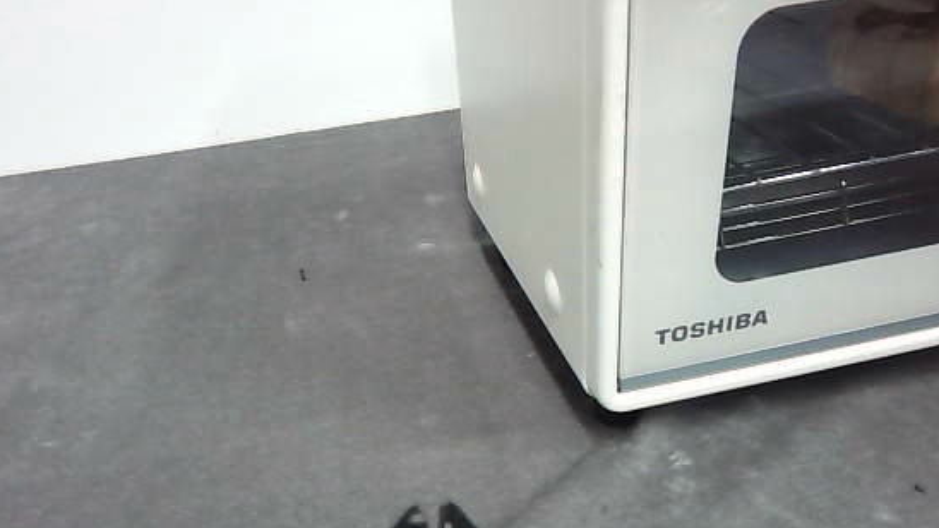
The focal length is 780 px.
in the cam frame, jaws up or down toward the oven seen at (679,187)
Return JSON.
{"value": "up"}
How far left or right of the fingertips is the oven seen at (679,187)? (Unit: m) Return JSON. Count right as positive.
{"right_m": 0.076}
